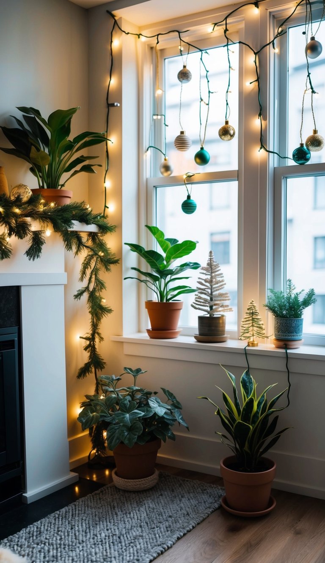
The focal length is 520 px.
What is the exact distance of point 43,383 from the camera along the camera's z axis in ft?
8.62

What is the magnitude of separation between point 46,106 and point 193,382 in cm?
175

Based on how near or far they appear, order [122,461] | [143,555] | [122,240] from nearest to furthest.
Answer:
[143,555], [122,461], [122,240]

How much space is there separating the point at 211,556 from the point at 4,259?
1541 millimetres

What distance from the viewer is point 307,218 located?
2.76m

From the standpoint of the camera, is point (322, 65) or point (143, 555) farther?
point (322, 65)

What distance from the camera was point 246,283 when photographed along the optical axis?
9.43 ft

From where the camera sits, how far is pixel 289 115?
2.82 m

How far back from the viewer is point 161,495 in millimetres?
2553

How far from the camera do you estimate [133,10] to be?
298 centimetres

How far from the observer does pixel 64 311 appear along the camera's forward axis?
2.91 meters

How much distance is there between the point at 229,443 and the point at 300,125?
1758 millimetres

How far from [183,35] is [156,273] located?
1.44 metres

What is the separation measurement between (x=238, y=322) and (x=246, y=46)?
153 centimetres

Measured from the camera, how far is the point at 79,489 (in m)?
2.65

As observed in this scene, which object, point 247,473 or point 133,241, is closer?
point 247,473

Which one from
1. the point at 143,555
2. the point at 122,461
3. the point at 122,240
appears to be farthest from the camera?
the point at 122,240

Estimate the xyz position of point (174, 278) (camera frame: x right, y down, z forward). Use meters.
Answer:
(0.07, -0.02, 3.04)

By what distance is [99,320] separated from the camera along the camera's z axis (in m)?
3.05

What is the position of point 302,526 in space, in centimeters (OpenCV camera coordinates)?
(61, 107, 224)

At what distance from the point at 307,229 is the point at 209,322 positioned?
2.41ft

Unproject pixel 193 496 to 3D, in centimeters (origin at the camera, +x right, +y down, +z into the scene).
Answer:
(15, 106, 253)

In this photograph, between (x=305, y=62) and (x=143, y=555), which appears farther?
(x=305, y=62)
